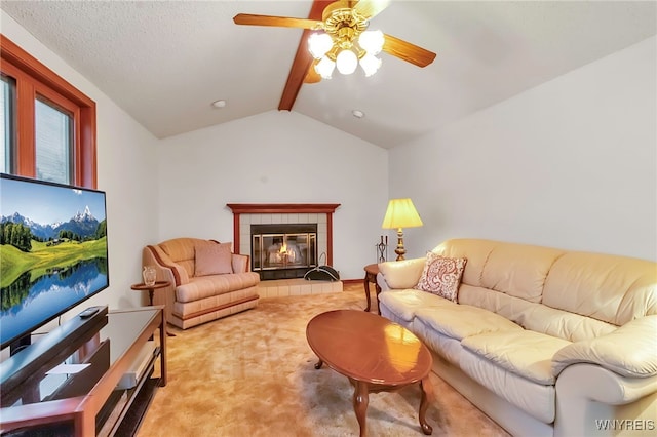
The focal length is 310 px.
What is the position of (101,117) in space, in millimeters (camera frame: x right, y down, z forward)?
(-1980, -880, 2717)

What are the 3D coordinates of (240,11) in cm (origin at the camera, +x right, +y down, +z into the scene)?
(-62, -146, 220)

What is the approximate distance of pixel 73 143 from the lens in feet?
8.10

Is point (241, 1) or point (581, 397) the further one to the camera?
point (241, 1)

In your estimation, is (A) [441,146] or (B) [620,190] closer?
(B) [620,190]

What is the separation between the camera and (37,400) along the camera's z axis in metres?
1.08

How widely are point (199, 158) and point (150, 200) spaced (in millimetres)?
981

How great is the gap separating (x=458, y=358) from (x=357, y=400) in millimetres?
784

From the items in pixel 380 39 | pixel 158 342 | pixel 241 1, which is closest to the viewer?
pixel 380 39

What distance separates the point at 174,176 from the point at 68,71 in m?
2.44

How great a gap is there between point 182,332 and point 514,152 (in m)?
3.72

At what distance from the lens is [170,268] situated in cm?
333

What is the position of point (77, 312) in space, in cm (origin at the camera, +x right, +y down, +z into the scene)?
(-180, 67, 223)

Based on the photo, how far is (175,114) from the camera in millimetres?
3721

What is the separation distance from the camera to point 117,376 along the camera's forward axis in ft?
4.45

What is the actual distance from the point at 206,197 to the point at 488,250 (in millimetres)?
3836

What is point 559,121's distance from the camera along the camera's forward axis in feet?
8.19

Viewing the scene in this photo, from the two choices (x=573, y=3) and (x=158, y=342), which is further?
(x=158, y=342)

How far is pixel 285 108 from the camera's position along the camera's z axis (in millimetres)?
4902

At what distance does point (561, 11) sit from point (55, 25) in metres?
3.02

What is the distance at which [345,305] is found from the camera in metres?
4.07

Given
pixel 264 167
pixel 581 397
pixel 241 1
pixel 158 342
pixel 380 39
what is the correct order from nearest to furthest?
pixel 581 397 → pixel 380 39 → pixel 241 1 → pixel 158 342 → pixel 264 167

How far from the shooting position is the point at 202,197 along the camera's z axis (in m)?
4.70
